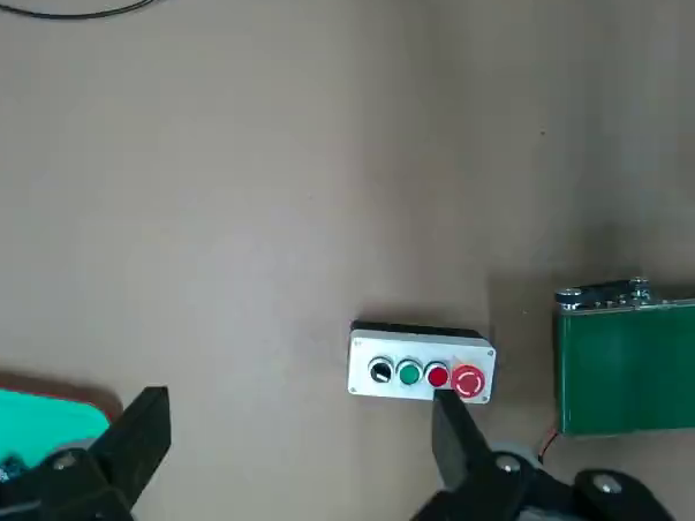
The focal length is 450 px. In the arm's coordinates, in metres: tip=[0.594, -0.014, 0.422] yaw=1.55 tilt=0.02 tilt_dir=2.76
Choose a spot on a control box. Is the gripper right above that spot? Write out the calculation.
Control box: pixel (418, 349)
Going straight down, the gripper lands at: (325, 254)
Error right in the picture ~ 0.110 m
Error up in the picture ~ -0.106 m
Picture right, in the arm's axes = (cos(yaw), sin(yaw)) = (cos(1.55), sin(1.55)) = (0.021, 1.000)
Picture up, in the arm's axes = (-sin(yaw), cos(yaw)) = (-1.000, 0.021)
Move = error right * picture right + error up * picture up = 0.110 * (0.021, 1.000) + (-0.106) * (-1.000, 0.021) = (0.108, 0.108) m
Goal = tip + move = (0.594, -0.014) + (0.108, 0.108) = (0.702, 0.094) m
Distance to move = sqrt(0.108**2 + 0.108**2) = 0.153 m
Lined up (within 0.02 m)? 0.153 >= 0.02, so no
